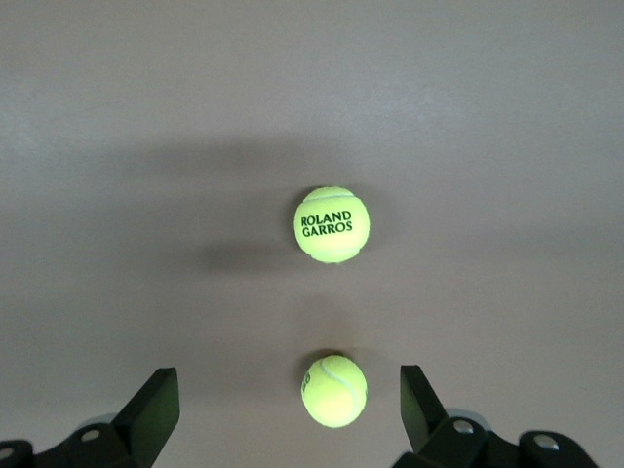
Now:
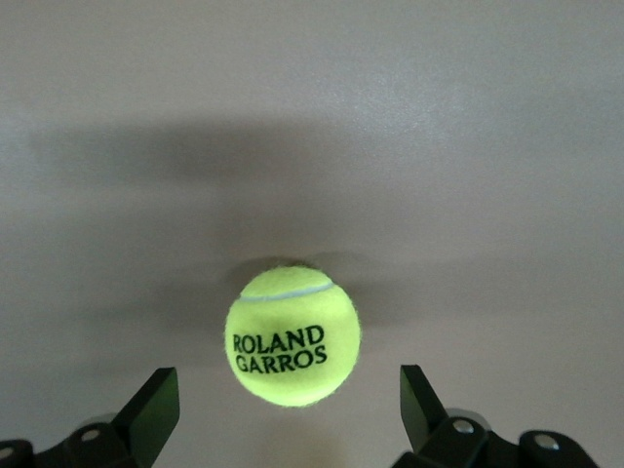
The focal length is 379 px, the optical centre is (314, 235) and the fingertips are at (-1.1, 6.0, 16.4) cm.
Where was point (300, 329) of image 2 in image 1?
[339, 212]
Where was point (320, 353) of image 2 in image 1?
[349, 225]
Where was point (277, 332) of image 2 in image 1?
[327, 213]
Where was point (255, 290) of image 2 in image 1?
[314, 195]
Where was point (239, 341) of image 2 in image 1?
[305, 220]
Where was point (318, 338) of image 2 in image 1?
[348, 217]
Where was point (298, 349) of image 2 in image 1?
[338, 221]
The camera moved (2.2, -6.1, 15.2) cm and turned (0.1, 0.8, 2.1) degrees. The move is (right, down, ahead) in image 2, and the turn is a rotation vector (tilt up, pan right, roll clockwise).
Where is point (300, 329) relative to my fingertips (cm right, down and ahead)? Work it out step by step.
Match in image 1: (339, 212)
Lens distortion: small
Corrected for the turn = (339, 212) rotated by (-0.1, -0.8, -2.1) degrees = (333, 212)
Shift in y = 212 − 329 = -117 px
Pixels from centre = 212 − 235 = -23 px
Depth = (focal length × move down − pixels from centre × move ahead) ÷ shift = (379 × (-6.1) − (-23) × 15.2) ÷ (-117) = (-2311.9 − (-349.6)) ÷ (-117) = -1962.3 ÷ (-117) = 16.8 cm
Right of the camera = (x − centre x) × depth ÷ focal length = (300 − 314) × 16.8 ÷ 379 = -0.6 cm
Down from the camera = (y − centre y) × depth ÷ focal length = (329 − 235) × 16.8 ÷ 379 = 4.2 cm
From the fingertips = (right, down, depth) − fingertips = (-0.6, 4.2, 16.8) − (-1.1, 6.0, 16.4) = (0.5, -1.8, 0.4) cm
If I closed now, would that point be between the fingertips? maybe
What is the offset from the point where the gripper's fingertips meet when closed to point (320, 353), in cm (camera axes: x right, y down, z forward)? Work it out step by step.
Match in image 1: (349, 225)
Lens distortion: small
Corrected for the turn = (349, 225) rotated by (-0.1, -0.8, -2.1) degrees = (343, 224)
Shift in y = 224 − 353 = -129 px
Pixels from centre = 224 − 235 = -11 px
Depth = (focal length × move down − pixels from centre × move ahead) ÷ shift = (379 × (-6.1) − (-11) × 15.2) ÷ (-129) = (-2311.9 − (-167.2)) ÷ (-129) = -2144.7 ÷ (-129) = 16.6 cm
Right of the camera = (x − centre x) × depth ÷ focal length = (320 − 314) × 16.6 ÷ 379 = 0.3 cm
Down from the camera = (y − centre y) × depth ÷ focal length = (353 − 235) × 16.6 ÷ 379 = 5.2 cm
From the fingertips = (right, down, depth) − fingertips = (0.3, 5.2, 16.6) − (-1.1, 6.0, 16.4) = (1.4, -0.8, 0.2) cm
If I closed now, would that point be between the fingertips? yes
